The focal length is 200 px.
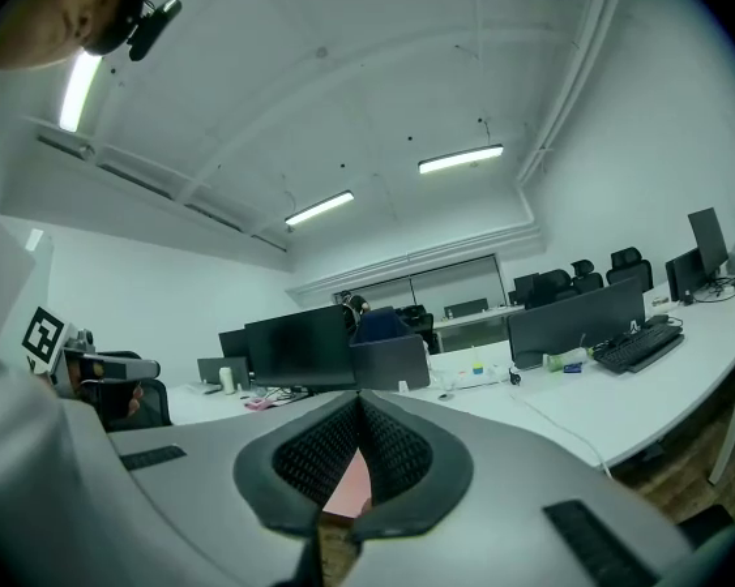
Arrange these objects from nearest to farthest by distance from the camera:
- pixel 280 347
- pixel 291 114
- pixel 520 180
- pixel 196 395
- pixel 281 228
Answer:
1. pixel 280 347
2. pixel 196 395
3. pixel 291 114
4. pixel 520 180
5. pixel 281 228

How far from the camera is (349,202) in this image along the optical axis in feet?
11.523

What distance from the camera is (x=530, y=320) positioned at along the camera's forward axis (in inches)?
27.04

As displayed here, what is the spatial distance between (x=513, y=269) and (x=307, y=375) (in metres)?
3.877

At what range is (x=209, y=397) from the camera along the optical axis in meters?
1.068

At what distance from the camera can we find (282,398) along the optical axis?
0.977 m

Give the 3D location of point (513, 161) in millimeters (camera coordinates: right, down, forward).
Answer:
(2659, -2387, 2694)

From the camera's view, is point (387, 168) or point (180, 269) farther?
point (387, 168)

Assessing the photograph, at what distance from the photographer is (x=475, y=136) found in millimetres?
2285

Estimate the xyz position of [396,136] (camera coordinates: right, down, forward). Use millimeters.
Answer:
(408, -2173, 2285)

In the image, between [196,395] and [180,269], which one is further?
[180,269]

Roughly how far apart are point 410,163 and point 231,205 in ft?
10.379

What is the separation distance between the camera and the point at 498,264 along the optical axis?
336.3cm

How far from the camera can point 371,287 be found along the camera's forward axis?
4256 millimetres

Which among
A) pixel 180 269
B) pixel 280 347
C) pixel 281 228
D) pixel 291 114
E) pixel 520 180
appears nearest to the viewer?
pixel 280 347

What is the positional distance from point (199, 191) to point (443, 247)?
164.09 inches

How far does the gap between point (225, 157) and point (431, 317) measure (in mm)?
3469

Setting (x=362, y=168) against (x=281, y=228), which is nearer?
(x=362, y=168)

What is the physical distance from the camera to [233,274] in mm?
3042

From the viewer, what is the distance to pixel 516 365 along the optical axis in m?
0.681

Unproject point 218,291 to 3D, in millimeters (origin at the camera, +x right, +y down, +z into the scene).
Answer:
(-2376, -28, 2701)

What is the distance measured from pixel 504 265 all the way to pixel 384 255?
230.6 centimetres

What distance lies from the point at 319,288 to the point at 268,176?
241.5cm
